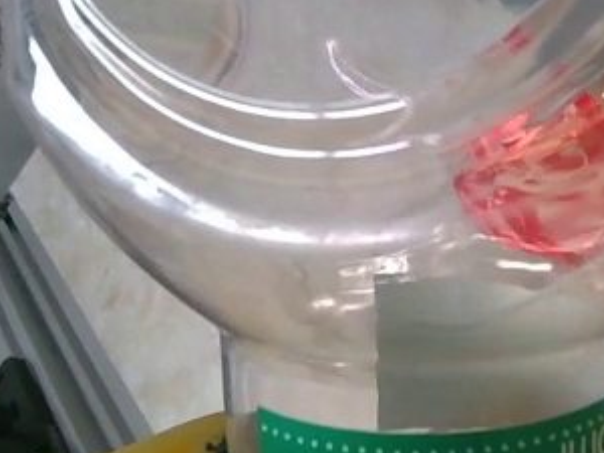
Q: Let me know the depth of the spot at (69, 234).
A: 60 cm
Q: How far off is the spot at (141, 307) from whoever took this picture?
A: 51 cm
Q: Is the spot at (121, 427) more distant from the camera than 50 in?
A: no
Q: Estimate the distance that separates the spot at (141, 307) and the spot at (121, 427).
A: 7 cm
